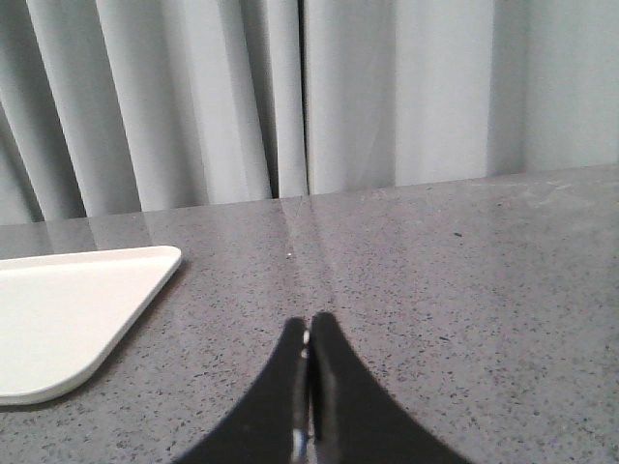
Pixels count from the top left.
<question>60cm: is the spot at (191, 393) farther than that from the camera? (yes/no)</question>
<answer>no</answer>
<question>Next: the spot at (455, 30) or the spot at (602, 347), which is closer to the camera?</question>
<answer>spot at (602, 347)</answer>
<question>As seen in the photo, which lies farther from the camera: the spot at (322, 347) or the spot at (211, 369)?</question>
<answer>spot at (211, 369)</answer>
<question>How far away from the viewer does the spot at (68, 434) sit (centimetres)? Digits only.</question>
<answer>26.0</answer>
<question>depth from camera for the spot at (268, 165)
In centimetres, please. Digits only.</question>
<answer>66.6</answer>
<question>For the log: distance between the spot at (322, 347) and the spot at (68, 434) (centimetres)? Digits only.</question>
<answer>23.1</answer>
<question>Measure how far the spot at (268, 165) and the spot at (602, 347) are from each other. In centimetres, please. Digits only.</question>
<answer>47.4</answer>
